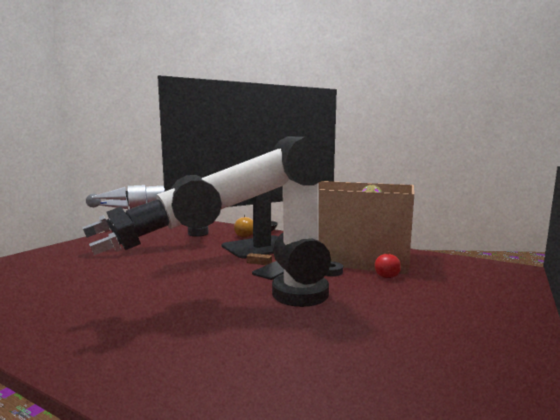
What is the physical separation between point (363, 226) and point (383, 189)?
0.213 m

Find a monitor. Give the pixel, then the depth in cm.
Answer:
(239, 134), 118.3 cm

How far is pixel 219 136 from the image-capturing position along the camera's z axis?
1151 mm

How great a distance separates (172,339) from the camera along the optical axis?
2.343 feet

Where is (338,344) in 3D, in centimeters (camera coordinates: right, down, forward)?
(10.5, 24.2, 69.8)

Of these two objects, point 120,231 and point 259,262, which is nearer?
point 120,231

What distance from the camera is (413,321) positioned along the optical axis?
78.3cm

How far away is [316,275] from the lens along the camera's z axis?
850mm

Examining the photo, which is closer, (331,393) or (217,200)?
(331,393)

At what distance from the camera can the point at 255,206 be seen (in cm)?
123.3

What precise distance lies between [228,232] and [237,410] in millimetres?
989

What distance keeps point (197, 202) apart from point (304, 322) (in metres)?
0.325

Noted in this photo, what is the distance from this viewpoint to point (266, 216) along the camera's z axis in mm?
1251

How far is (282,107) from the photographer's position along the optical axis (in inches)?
48.96

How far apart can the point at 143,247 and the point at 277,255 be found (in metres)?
0.603

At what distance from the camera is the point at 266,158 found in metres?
0.815

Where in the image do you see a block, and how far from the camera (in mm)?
[259,259], 1119 mm

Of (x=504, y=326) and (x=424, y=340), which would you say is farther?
(x=504, y=326)

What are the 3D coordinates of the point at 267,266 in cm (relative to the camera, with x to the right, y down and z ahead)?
(-3.6, 15.8, 108.3)
